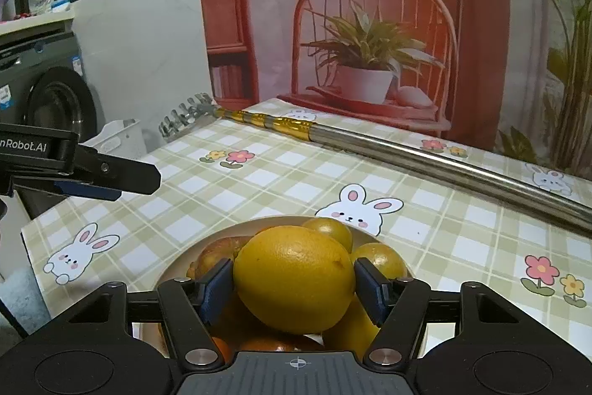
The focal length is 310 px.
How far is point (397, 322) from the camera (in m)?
0.068
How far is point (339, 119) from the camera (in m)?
0.576
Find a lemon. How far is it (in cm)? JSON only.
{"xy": [293, 274], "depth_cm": 12.1}
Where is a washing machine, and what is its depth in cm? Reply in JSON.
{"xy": [53, 84], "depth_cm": 101.1}
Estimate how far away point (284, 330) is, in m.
0.129
